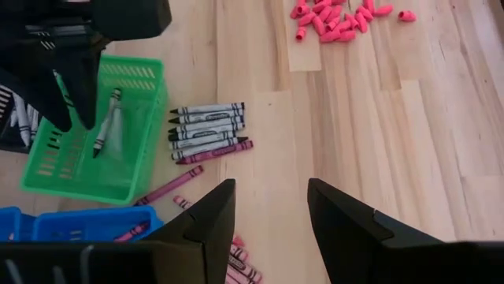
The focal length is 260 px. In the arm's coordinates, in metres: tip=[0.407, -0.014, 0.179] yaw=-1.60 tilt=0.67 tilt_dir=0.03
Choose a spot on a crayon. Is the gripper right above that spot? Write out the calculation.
Crayon: pixel (105, 125)
Where the gripper would land: (266, 210)
Gap right in the picture: about -0.191 m
Gap up in the picture: about 0.097 m
Picture right, in the arm's axes = (cos(yaw), sin(yaw)) = (cos(-1.60), sin(-1.60)) = (-0.029, -1.000)
Picture up, in the arm's axes = (-sin(yaw), cos(yaw)) = (1.000, -0.029)
Move = gap right * picture right + gap up * picture up = -0.191 * (-0.029, -1.000) + 0.097 * (1.000, -0.029) = (0.103, 0.188) m
Target = tip + move = (0.407, -0.014) + (0.103, 0.188) = (0.510, 0.174) m
Length of the move = sqrt(0.103^2 + 0.188^2) = 0.214 m
Lined up (within 0.02 m)? 0.214 >= 0.02, so no
